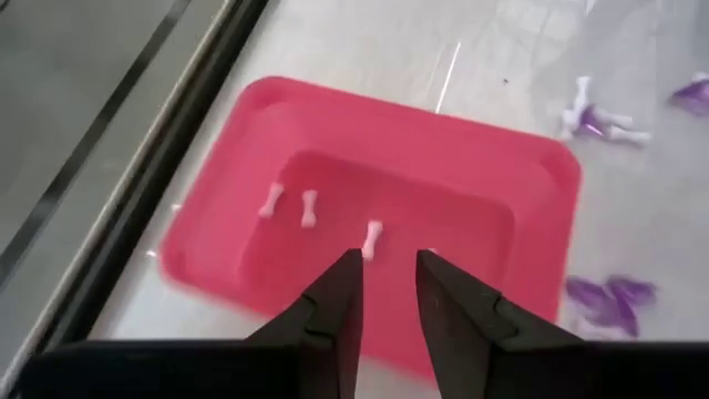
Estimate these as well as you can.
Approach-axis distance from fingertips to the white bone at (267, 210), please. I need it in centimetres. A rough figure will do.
13 cm
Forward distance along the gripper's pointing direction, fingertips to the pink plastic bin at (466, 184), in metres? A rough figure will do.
0.12 m
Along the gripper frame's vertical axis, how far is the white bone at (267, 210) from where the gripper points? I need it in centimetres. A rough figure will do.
down: 3 cm
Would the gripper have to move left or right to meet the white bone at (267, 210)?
left
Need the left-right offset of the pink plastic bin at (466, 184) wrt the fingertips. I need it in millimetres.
right: 59 mm
